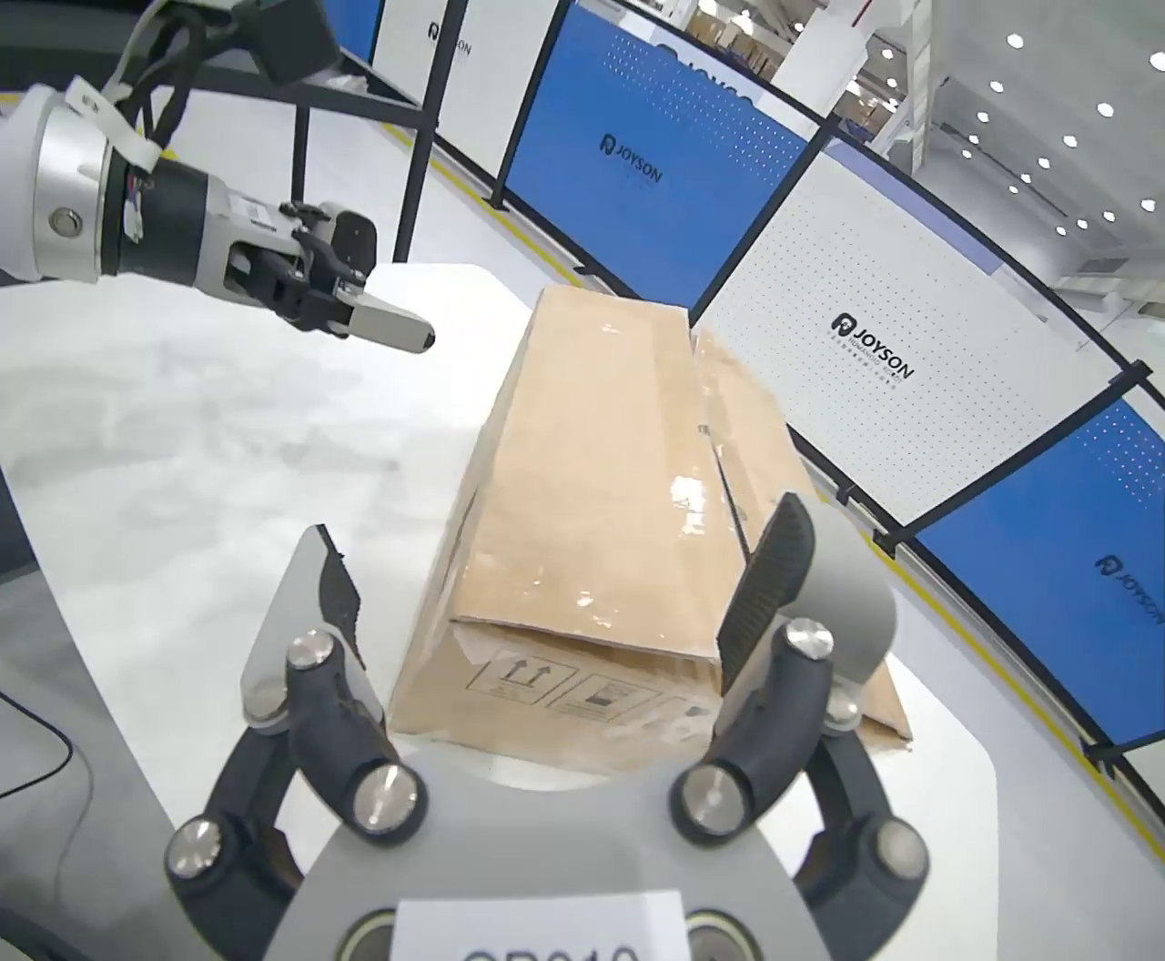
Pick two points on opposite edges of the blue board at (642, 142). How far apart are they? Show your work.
Actual size ≈ 98.0 cm
Endpoints: (574, 241), (693, 70)
Size in pixels = √((693 - 574)² + (241 - 70)²) = 208 px
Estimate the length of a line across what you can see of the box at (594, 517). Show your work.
Actual size ≈ 33.0 cm
Endpoints: (541, 762), (642, 302)
Size in pixels = √((642 - 541)² + (762 - 302)²) = 471 px
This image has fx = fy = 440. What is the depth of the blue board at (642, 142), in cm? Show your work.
Distance from the camera = focal length · actual size / size in pixels = 440 · 98.0 / 208 = 207.3 cm
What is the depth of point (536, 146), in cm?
241.9
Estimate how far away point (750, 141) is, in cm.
184.6
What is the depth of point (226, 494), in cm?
30.2
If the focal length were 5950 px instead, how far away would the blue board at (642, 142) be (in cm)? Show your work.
Distance from the camera = focal length · actual size / size in pixels = 5950 · 98.0 / 208 = 2803.4 cm
